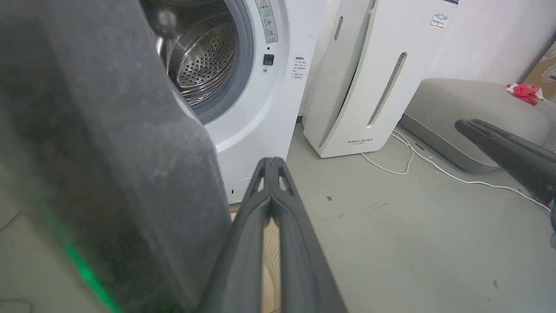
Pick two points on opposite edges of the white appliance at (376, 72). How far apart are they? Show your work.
Actual size ≈ 39.1 cm
Edges: (326, 50), (415, 90)
Size in the image = √((415 − 326)² + (90 − 50)²) = 98 px
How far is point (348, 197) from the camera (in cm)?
84.3
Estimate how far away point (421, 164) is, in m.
1.112
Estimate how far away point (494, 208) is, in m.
0.931
